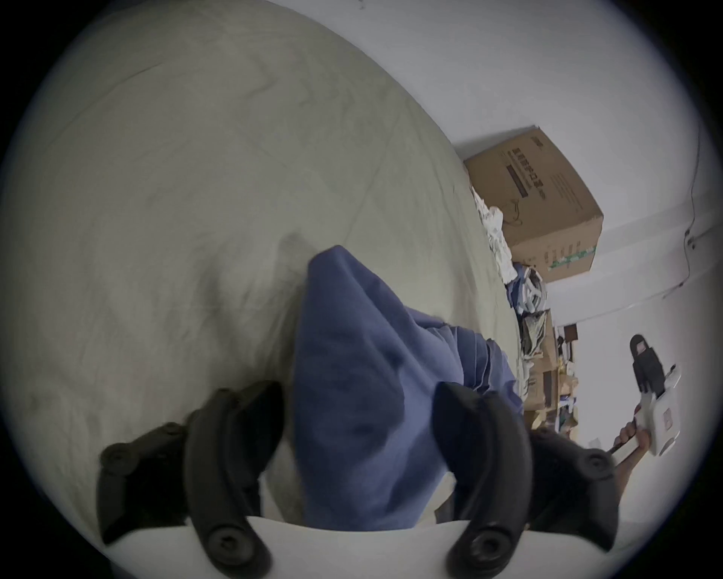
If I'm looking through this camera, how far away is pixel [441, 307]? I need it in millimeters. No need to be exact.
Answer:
236 mm.
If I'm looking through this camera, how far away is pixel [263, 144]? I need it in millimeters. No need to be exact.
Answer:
119 mm.
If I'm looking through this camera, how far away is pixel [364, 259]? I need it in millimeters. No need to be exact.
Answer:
163 mm.
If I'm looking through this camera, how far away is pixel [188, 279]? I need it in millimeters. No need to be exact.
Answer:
78 mm.
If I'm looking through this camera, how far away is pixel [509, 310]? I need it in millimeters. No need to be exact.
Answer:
654 mm.
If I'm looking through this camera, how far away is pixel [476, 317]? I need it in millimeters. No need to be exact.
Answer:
329 mm.
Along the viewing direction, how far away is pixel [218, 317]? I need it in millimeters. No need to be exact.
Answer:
85 mm.
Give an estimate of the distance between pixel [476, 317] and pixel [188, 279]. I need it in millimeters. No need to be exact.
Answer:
377 mm.
